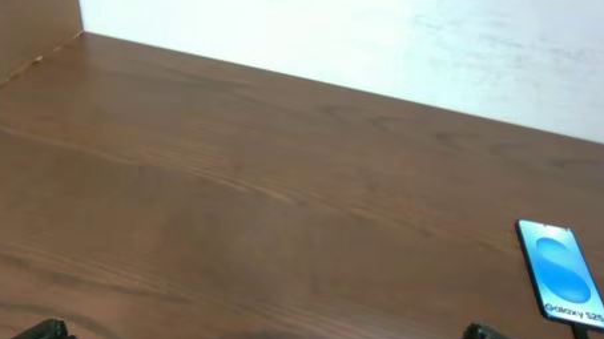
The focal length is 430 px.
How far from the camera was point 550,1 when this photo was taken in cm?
70.5

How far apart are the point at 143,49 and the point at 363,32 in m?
0.421

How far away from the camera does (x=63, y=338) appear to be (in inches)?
3.41

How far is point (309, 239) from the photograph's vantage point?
52.7cm

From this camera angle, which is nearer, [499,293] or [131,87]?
[499,293]

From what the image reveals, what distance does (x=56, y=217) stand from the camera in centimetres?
48.7

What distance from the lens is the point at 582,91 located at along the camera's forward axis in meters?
0.780

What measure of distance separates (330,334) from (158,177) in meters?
0.302

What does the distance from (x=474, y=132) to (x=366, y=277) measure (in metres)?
0.414

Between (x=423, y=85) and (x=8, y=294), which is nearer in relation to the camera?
(x=8, y=294)

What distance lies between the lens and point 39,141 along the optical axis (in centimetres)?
58.3

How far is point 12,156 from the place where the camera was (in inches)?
21.78

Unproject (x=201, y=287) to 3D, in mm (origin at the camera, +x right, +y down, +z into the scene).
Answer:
(-108, 126, 449)

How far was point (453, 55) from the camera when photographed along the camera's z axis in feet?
2.540

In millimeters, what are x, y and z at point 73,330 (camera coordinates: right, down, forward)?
(-217, 153, 387)

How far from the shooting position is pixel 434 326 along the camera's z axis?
461mm

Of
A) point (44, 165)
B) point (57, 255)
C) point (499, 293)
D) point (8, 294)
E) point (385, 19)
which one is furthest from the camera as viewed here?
point (385, 19)

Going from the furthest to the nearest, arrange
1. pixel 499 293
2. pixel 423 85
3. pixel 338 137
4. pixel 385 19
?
pixel 423 85 > pixel 385 19 > pixel 338 137 > pixel 499 293

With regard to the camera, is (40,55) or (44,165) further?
(40,55)

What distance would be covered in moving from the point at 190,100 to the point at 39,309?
1.375 ft

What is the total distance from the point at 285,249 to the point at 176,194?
0.526 feet

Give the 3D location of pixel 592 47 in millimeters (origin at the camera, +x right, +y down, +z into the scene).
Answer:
(463, -195, 735)

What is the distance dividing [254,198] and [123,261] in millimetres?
183
